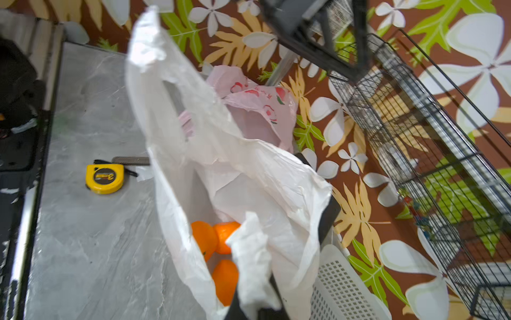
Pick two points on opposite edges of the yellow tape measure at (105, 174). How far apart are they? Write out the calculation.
Real size ≈ 5.6 cm
Edge pixels: (105, 164), (105, 194)
Size in pixels = 194 − 164 = 30 px
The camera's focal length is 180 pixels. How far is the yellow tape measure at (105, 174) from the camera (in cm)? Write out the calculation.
Distance from the camera = focal length × real size / size in pixels = 180 × 5.6 / 30 = 33.6 cm
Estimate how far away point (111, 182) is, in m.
0.35
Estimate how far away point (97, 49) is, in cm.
49.9
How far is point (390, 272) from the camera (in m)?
0.53
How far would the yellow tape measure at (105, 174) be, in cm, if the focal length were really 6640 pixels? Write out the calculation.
Distance from the camera = focal length × real size / size in pixels = 6640 × 5.6 / 30 = 1239.5 cm
